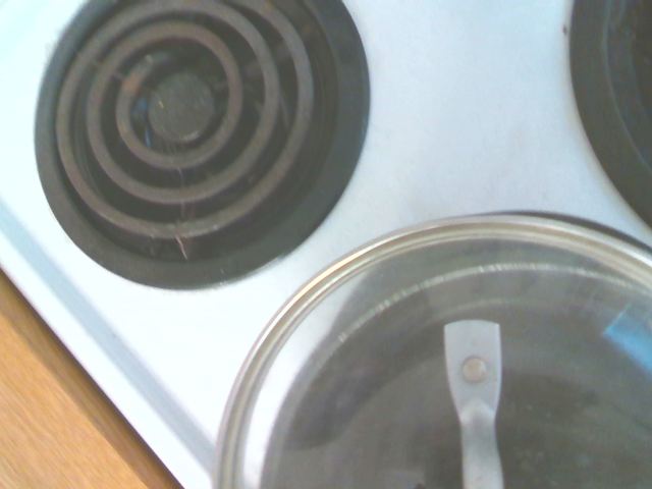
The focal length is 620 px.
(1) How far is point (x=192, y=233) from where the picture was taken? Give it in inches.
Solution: 11.9 inches.
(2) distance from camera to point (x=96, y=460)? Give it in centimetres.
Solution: 29.5 centimetres.
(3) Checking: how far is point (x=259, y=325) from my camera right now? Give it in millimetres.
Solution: 298 millimetres.
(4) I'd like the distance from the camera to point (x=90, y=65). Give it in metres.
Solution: 0.329 metres.
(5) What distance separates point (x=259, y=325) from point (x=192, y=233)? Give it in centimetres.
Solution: 5.5 centimetres.
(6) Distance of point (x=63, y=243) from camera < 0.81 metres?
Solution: Yes.
